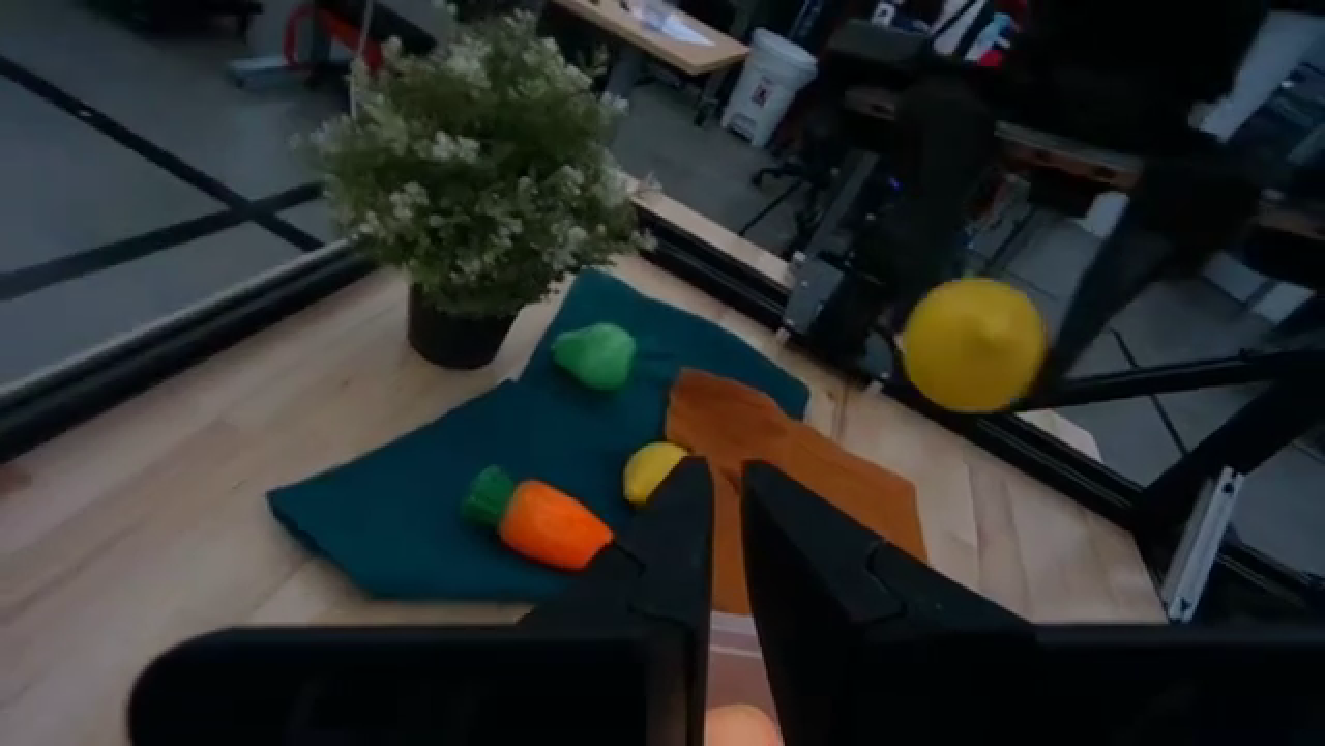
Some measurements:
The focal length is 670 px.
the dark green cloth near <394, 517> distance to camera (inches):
13.6
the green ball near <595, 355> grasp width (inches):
2.4
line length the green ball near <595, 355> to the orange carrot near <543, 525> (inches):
6.3
